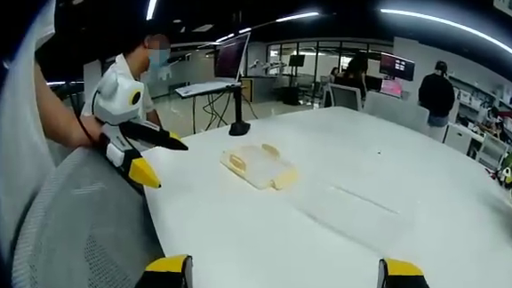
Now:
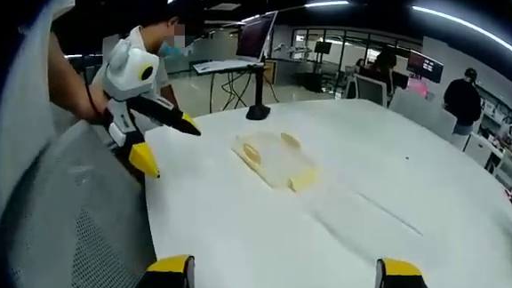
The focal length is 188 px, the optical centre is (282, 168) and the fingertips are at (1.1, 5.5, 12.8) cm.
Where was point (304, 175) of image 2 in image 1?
[286, 176]
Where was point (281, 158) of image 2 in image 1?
[264, 164]
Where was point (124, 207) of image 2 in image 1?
[130, 216]
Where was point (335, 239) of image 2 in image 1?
[319, 225]
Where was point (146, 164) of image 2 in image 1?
[146, 176]
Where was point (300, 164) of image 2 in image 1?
[282, 168]
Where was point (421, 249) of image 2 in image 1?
[404, 229]
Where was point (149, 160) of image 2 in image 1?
[149, 172]
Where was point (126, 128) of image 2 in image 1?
[123, 147]
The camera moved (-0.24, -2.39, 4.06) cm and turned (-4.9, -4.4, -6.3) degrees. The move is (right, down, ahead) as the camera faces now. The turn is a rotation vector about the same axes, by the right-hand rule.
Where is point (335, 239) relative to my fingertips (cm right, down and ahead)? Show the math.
Same point in image 1: (319, 225)
Lens distortion: too large to triangulate
Depth by eye ≈ 23.0 cm
Right of the camera ≈ 7.1 cm
Down from the camera ≈ 9.5 cm
Offset = (right, down, depth) − fingertips = (7.1, 9.5, 23.0) − (1.1, 5.5, 12.8) = (6.0, 4.0, 10.2) cm
Is that point where the fingertips would close? no
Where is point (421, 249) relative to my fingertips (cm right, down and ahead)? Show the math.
Same point in image 1: (404, 229)
Lens distortion: too large to triangulate
Depth by eye ≈ 21.2 cm
Right of the camera ≈ 21.8 cm
Down from the camera ≈ 12.6 cm
Offset = (right, down, depth) − fingertips = (21.8, 12.6, 21.2) − (1.1, 5.5, 12.8) = (20.7, 7.1, 8.4) cm
Is that point where the fingertips would close? no
